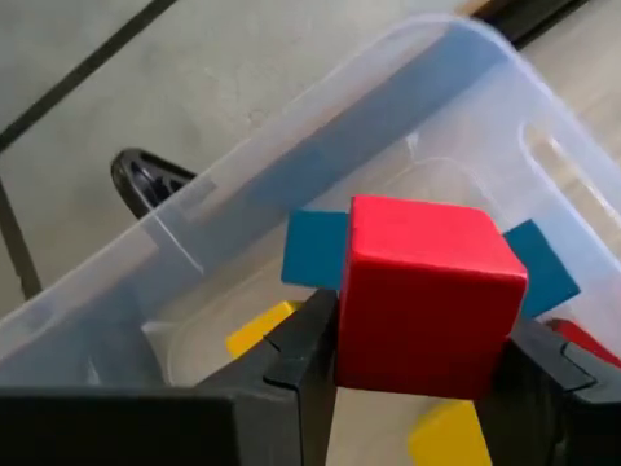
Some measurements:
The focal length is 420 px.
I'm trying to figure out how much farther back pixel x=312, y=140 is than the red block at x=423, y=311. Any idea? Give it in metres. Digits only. 0.067
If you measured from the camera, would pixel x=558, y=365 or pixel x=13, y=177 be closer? pixel x=558, y=365
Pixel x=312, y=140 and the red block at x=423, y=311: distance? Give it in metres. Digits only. 0.082
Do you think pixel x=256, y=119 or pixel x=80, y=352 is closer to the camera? pixel x=80, y=352
